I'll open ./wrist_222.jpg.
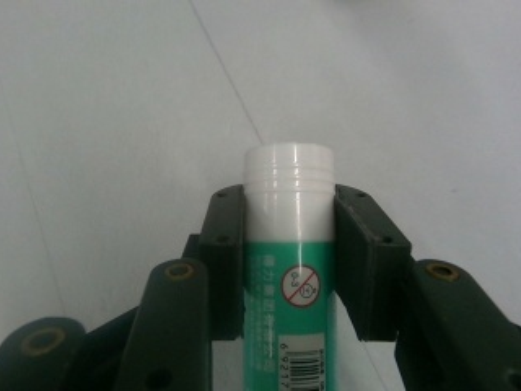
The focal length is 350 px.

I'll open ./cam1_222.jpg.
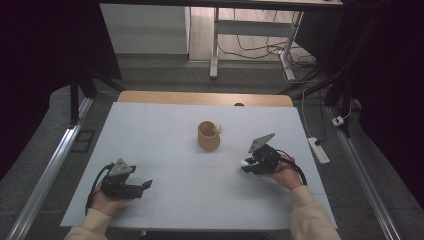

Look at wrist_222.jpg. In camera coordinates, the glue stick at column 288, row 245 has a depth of eighty-five millimetres.
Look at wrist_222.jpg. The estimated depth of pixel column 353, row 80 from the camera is one hundred forty-nine millimetres.
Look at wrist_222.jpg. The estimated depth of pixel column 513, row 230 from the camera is one hundred thirty-two millimetres.
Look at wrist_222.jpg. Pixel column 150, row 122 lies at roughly one hundred forty-two millimetres from the camera.
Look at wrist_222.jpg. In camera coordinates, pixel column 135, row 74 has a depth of one hundred forty-eight millimetres.
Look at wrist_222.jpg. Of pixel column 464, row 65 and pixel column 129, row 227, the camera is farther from pixel column 464, row 65.
